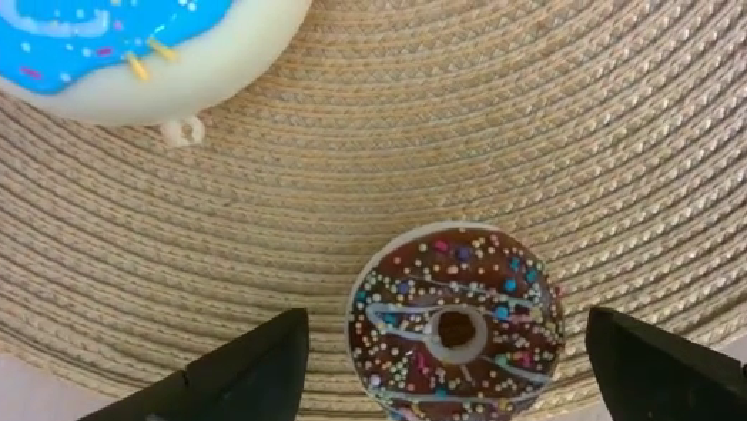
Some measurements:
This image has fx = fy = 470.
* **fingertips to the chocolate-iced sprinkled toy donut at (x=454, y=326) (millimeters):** 8
